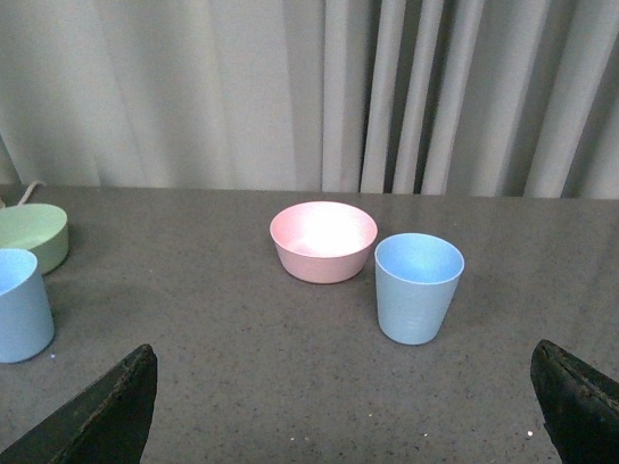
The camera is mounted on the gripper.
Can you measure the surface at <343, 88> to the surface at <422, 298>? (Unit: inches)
Approx. 13.1 in
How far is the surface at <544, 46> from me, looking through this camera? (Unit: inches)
Approx. 23.2 in
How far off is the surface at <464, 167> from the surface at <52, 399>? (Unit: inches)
Approx. 23.5 in
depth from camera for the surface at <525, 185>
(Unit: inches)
Approx. 28.1 in
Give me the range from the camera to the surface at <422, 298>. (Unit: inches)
Approx. 14.9 in
